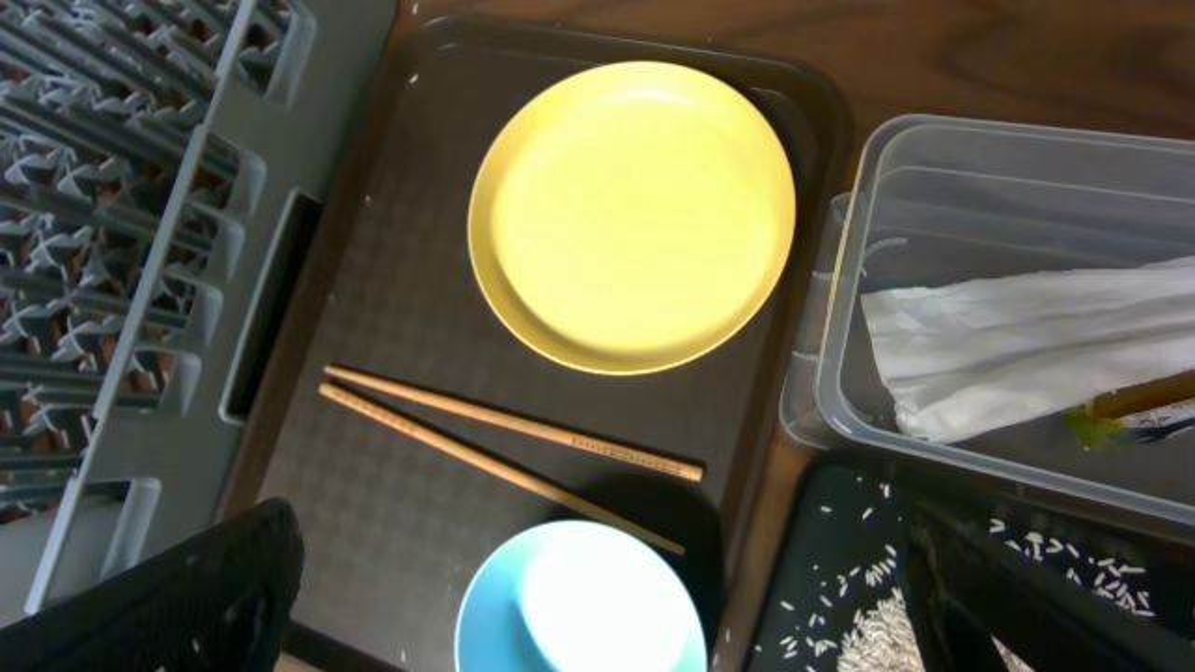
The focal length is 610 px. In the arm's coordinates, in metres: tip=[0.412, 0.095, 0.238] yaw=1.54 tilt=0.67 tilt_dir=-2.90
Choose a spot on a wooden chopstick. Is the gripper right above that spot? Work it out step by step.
Wooden chopstick: at (665, 465)
Going straight down, the gripper lands at: (687, 491)
Error right in the picture ≈ -0.011 m
Error up in the picture ≈ 0.014 m
Picture right, in the arm's axes = (cos(yaw), sin(yaw)) = (cos(1.54), sin(1.54)) = (0.031, 1.000)
Picture up, in the arm's axes = (-sin(yaw), cos(yaw)) = (-1.000, 0.031)
Move = error right * picture right + error up * picture up = -0.011 * (0.031, 1.000) + 0.014 * (-1.000, 0.031) = (-0.014, -0.011) m
Goal = tip + move = (0.412, 0.095) + (-0.014, -0.011) = (0.398, 0.084) m
Length of the move = sqrt((-0.014)^2 + (-0.011)^2) = 0.018 m
Lined up (within 0.02 m)? 0.018 < 0.02, so yes
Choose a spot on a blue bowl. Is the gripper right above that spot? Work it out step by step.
Blue bowl: at (579, 603)
Going straight down, the gripper lands at: (687, 491)
Error right in the picture ≈ -0.057 m
Error up in the picture ≈ -0.059 m
Picture right, in the arm's axes = (cos(yaw), sin(yaw)) = (cos(1.54), sin(1.54)) = (0.031, 1.000)
Picture up, in the arm's axes = (-sin(yaw), cos(yaw)) = (-1.000, 0.031)
Move = error right * picture right + error up * picture up = -0.057 * (0.031, 1.000) + (-0.059) * (-1.000, 0.031) = (0.057, -0.059) m
Goal = tip + move = (0.412, 0.095) + (0.057, -0.059) = (0.469, 0.036) m
Length of the move = sqrt(0.057^2 + (-0.059)^2) = 0.082 m
Lined up (within 0.02 m)? 0.082 >= 0.02, so no
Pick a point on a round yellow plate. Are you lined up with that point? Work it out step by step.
Round yellow plate: at (632, 208)
Going straight down, the gripper lands at: (687, 491)
Error right in the picture ≈ -0.029 m
Error up in the picture ≈ 0.163 m
Picture right, in the arm's axes = (cos(yaw), sin(yaw)) = (cos(1.54), sin(1.54)) = (0.031, 1.000)
Picture up, in the arm's axes = (-sin(yaw), cos(yaw)) = (-1.000, 0.031)
Move = error right * picture right + error up * picture up = -0.029 * (0.031, 1.000) + 0.163 * (-1.000, 0.031) = (-0.164, -0.024) m
Goal = tip + move = (0.412, 0.095) + (-0.164, -0.024) = (0.248, 0.071) m
Length of the move = sqrt((-0.164)^2 + (-0.024)^2) = 0.166 m
Lined up (within 0.02 m)? 0.166 >= 0.02, so no
